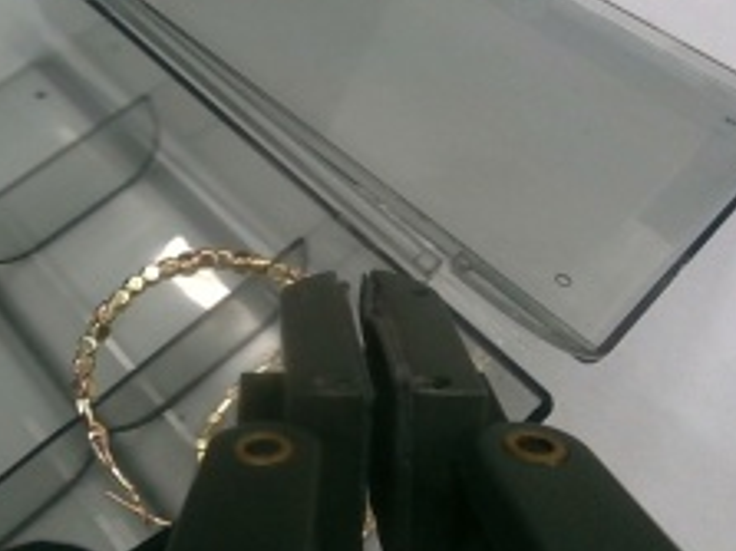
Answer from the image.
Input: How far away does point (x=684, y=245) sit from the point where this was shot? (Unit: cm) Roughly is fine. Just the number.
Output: 19
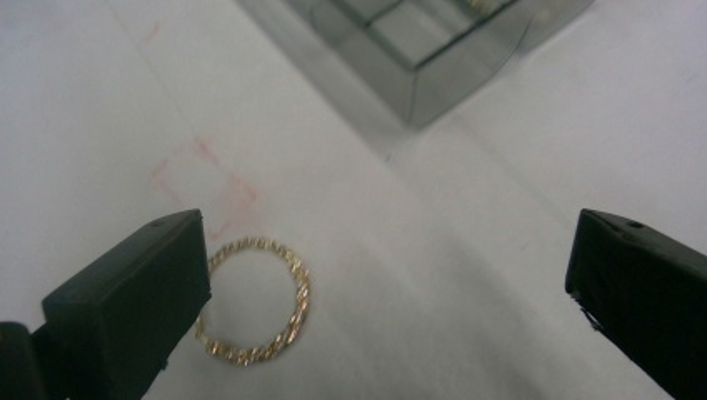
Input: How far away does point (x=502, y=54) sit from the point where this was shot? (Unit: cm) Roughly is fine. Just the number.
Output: 14
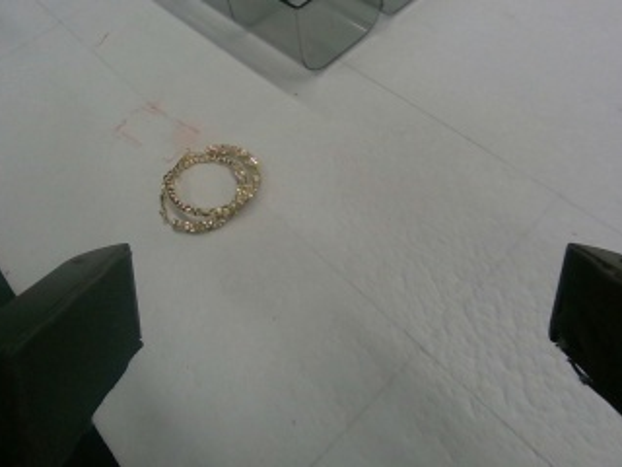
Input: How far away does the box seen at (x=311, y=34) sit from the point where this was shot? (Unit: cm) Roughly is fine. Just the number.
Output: 21
